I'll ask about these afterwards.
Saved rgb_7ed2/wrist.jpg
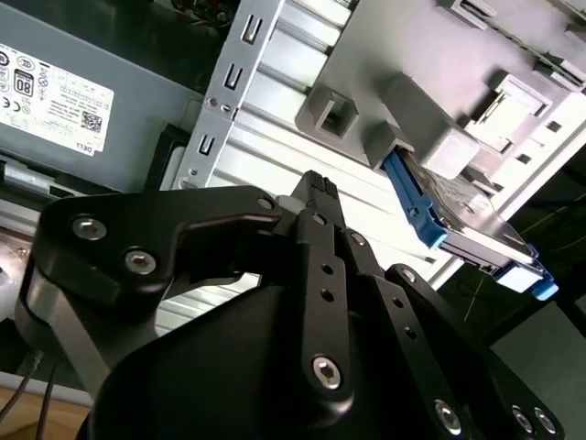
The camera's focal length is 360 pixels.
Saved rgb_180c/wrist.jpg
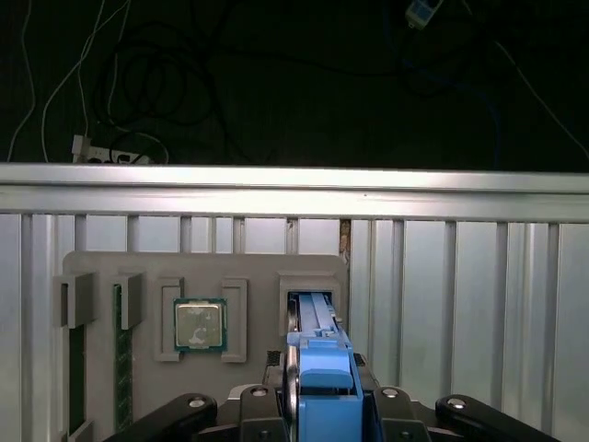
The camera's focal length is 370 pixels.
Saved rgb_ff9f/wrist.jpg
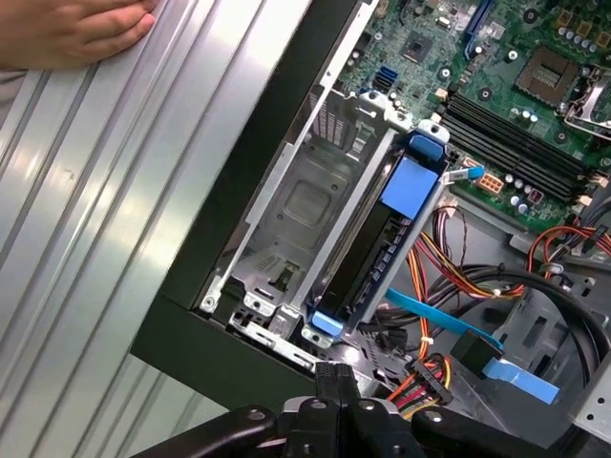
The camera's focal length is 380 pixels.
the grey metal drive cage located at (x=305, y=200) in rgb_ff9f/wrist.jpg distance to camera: 14 inches
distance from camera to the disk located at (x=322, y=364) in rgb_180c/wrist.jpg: 5 inches
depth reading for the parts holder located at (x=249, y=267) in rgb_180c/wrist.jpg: 10 inches
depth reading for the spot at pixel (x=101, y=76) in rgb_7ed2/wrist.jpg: 7 inches
